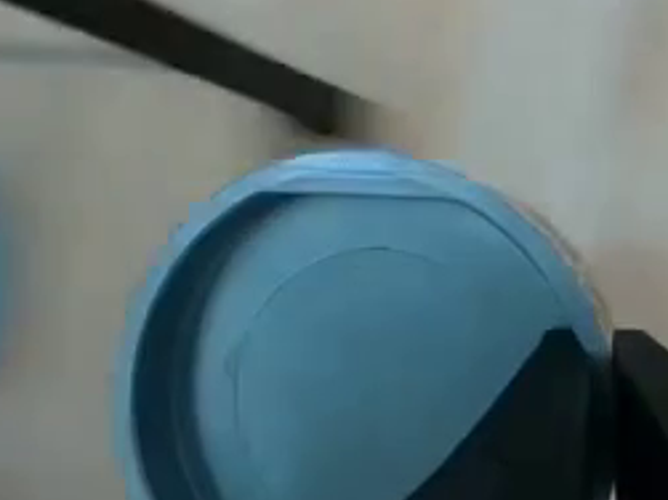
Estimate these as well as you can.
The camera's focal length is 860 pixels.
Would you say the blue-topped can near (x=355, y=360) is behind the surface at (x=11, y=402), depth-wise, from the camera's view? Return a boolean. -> false
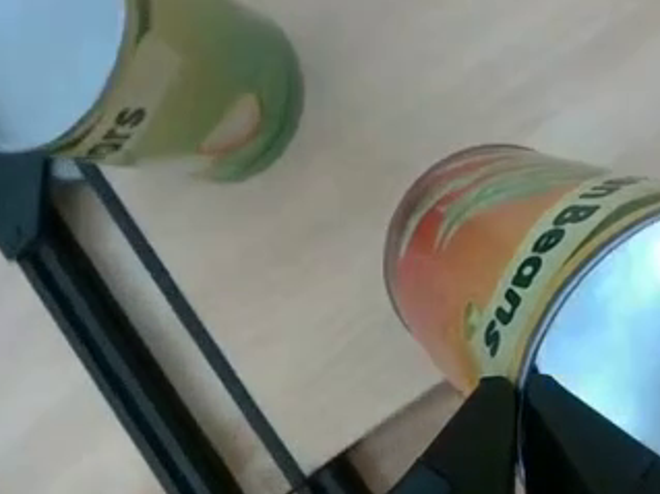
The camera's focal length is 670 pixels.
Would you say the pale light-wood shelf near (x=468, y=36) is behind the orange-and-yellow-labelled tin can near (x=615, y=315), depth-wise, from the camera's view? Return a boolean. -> true
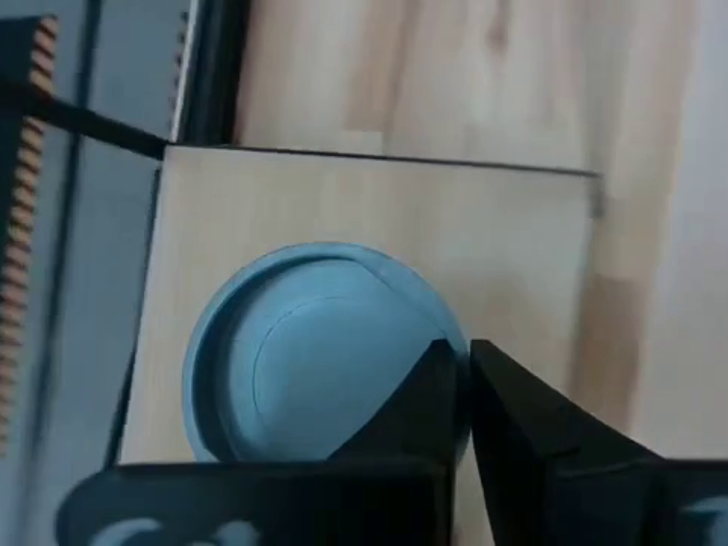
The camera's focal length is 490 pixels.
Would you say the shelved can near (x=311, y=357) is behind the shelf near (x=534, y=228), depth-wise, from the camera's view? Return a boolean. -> false
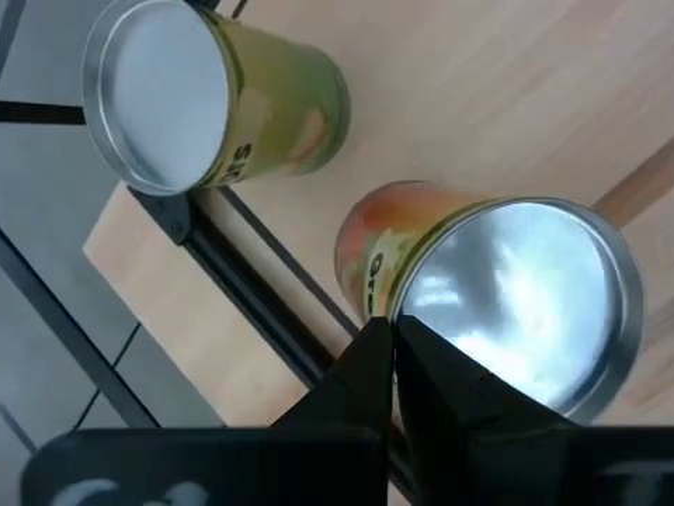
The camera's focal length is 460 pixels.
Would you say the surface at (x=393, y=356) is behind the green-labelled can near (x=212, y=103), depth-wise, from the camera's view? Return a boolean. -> false
